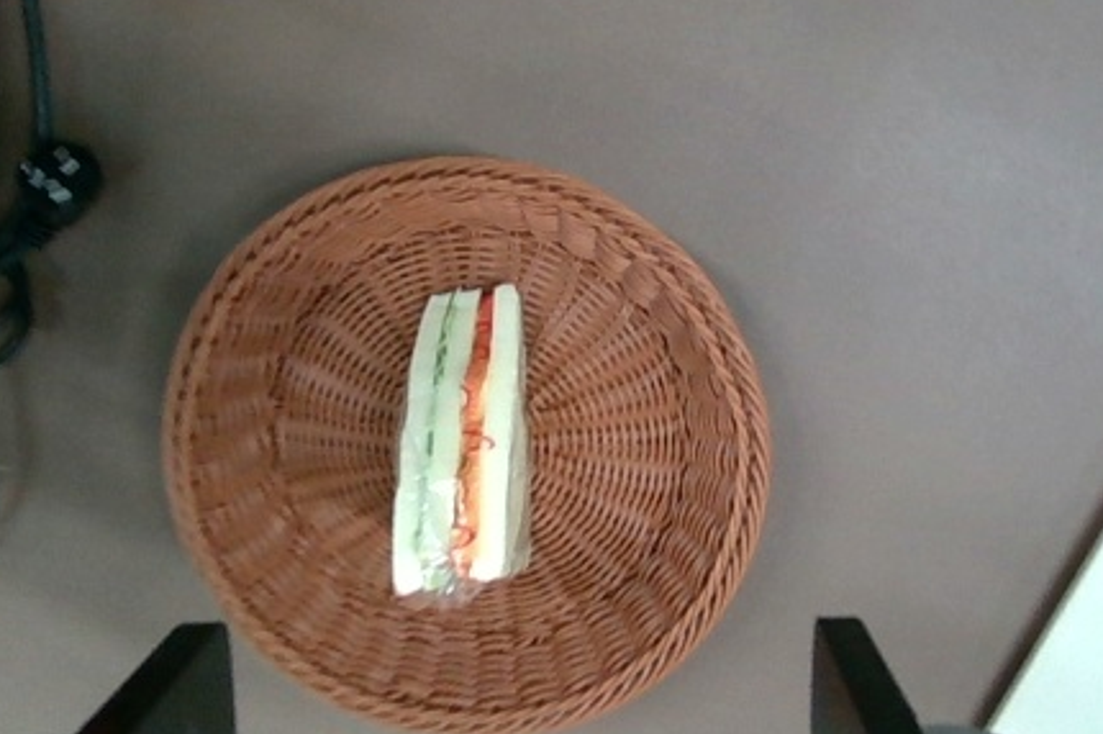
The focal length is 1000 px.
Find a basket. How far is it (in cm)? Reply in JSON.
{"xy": [670, 550], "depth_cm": 51.7}
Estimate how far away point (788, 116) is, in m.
0.503
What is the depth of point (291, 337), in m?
0.509
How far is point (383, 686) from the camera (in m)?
0.511
